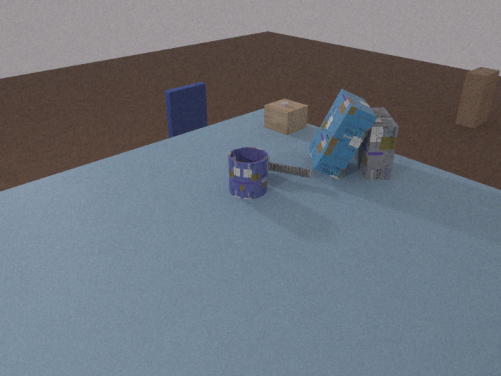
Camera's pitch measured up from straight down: 61°
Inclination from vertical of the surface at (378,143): 0°
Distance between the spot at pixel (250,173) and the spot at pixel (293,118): 12.1 inches
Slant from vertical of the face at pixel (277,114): 0°
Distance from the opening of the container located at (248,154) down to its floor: 2.4 inches
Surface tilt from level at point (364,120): 90°
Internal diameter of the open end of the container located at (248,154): 2.3 inches
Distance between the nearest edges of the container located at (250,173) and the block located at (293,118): 8.9 inches
